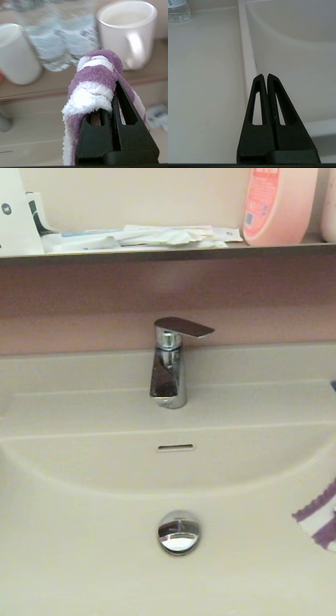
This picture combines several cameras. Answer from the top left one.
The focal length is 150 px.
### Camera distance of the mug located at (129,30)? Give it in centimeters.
20cm.

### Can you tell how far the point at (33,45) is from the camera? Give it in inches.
10in.

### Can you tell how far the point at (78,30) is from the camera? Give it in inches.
9in.

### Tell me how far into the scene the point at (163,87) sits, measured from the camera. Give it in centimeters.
46cm.

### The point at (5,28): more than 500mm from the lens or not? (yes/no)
No.

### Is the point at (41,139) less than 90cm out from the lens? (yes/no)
Yes.

